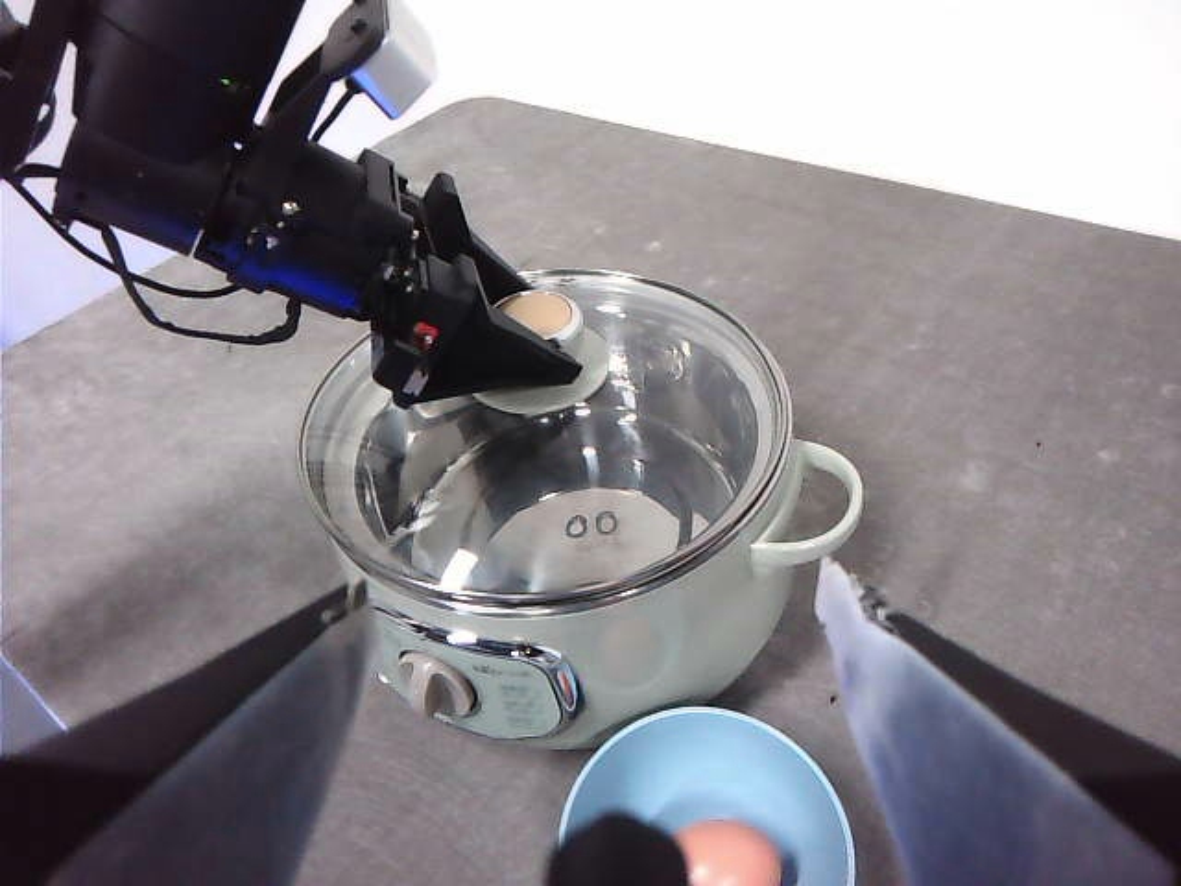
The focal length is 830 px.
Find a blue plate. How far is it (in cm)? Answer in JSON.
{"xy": [609, 794], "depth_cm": 38.3}
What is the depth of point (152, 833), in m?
0.076
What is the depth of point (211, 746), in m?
0.085
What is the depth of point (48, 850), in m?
0.063
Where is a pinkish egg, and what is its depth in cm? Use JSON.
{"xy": [731, 853], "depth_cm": 35.3}
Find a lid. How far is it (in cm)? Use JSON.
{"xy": [609, 462], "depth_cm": 51.3}
